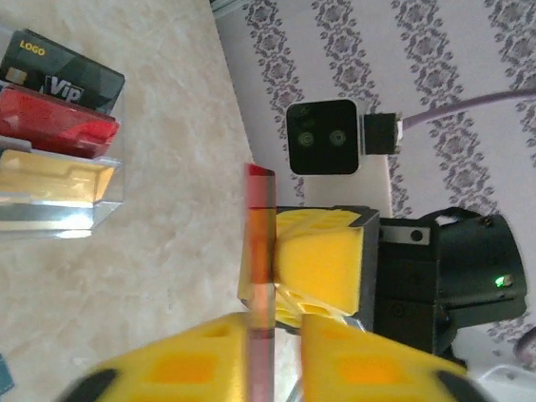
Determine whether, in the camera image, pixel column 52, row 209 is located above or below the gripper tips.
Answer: above
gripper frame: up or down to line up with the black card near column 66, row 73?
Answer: up
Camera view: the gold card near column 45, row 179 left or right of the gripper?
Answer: left
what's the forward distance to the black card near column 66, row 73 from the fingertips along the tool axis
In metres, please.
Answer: 0.200 m
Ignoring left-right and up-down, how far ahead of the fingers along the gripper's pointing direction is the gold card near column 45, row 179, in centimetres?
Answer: 16.0 cm
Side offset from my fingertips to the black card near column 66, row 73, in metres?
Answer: left by 0.147 m
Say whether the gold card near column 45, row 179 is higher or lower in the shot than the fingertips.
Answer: higher
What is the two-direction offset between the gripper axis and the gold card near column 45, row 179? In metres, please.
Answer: left by 0.156 m, then down by 0.028 m
